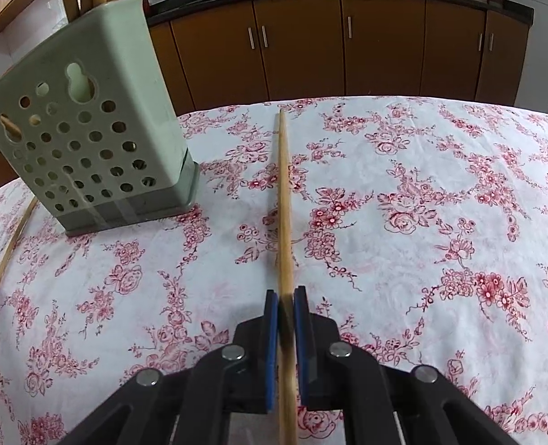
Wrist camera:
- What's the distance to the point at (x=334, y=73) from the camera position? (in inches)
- around 44.9 inches
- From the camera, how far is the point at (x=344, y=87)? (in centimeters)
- around 119.2 centimeters
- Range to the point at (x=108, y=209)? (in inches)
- around 6.8 inches
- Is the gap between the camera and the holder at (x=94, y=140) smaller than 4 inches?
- no
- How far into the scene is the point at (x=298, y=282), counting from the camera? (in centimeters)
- around 13.4 centimeters
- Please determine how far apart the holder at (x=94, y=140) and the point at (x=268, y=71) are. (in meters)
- around 1.196 meters
